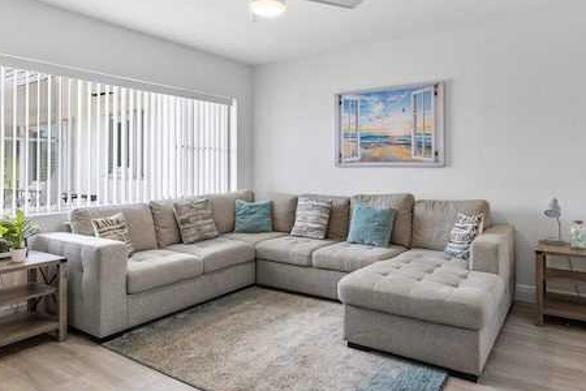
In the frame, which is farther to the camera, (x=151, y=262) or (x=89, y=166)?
(x=89, y=166)

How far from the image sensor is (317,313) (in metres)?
3.58

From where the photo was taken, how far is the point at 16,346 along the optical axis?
10.1 feet

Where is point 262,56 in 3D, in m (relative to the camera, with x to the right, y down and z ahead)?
(-0.38, -1.73, 5.09)

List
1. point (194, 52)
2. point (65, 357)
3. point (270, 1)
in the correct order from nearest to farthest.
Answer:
1. point (270, 1)
2. point (65, 357)
3. point (194, 52)

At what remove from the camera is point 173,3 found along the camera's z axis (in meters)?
3.39

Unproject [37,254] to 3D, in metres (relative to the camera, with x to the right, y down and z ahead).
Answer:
(-1.91, 0.43, 3.28)

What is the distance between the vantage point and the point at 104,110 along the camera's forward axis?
13.7 feet

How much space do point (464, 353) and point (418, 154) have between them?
7.58ft

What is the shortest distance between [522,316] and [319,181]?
2.58 m

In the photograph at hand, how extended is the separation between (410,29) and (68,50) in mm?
3187

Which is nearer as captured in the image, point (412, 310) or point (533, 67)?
point (412, 310)

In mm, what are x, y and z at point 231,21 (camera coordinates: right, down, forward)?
(-574, -1629, 3808)

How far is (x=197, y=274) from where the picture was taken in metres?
3.65

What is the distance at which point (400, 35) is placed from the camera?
4185mm

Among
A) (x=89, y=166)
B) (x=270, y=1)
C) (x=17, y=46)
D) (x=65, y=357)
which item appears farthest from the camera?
(x=89, y=166)

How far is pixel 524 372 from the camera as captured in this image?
249 centimetres

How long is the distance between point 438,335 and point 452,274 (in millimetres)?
548

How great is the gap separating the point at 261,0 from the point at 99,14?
6.89 feet

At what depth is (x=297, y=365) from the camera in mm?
2666

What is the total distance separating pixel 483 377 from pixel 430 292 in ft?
1.83

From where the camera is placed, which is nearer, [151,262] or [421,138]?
[151,262]

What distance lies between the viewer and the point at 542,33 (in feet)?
11.5
